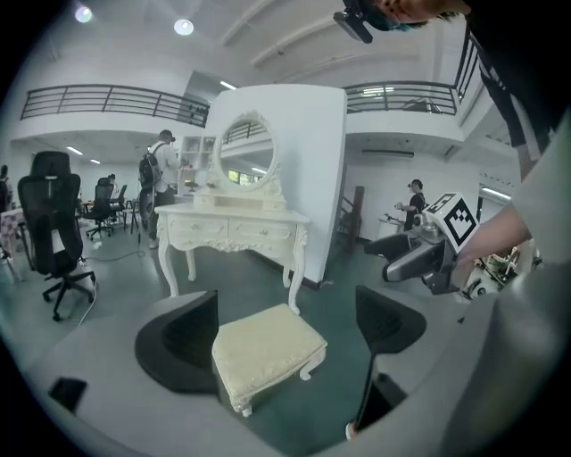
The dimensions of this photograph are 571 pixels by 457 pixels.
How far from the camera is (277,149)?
1027 mm

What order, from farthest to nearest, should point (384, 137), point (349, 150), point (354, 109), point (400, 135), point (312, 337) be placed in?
point (349, 150), point (354, 109), point (384, 137), point (400, 135), point (312, 337)

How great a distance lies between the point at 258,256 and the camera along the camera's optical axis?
1.785 metres

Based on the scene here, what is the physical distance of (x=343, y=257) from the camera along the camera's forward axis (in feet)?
7.245

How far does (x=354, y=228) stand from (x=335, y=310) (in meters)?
1.986

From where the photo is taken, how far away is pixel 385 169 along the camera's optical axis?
288.4 cm

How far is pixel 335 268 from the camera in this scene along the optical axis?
1797 mm

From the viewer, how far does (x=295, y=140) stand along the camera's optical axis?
126.7 cm

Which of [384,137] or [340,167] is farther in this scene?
[384,137]

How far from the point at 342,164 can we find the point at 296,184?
1.533 feet

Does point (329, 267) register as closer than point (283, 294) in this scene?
No

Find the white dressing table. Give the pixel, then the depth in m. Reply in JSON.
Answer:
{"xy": [234, 230], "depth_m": 0.750}

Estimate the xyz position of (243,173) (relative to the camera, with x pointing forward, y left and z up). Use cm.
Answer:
(121.0, 42.4, 50.6)

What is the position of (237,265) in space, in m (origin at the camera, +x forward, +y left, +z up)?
(1.562, 0.608, -0.481)

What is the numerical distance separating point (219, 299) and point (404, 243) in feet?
4.073

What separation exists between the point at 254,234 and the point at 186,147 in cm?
250.0

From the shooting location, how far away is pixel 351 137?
2.390 metres

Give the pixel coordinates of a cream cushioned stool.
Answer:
(267, 353)

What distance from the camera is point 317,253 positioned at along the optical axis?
125.3 centimetres
